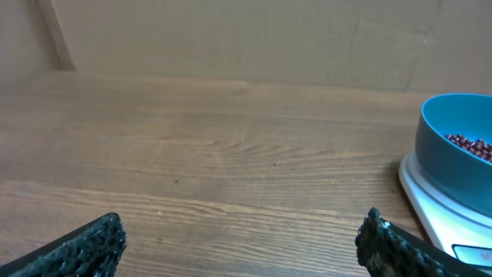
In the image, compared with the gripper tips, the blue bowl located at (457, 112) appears higher.
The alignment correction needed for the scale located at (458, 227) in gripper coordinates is 21 cm to the right and 11 cm down.
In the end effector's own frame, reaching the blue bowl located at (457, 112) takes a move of 27 cm to the right, 4 cm down and 23 cm forward.
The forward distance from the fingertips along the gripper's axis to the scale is 11 cm.
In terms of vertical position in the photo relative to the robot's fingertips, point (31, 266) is further down.
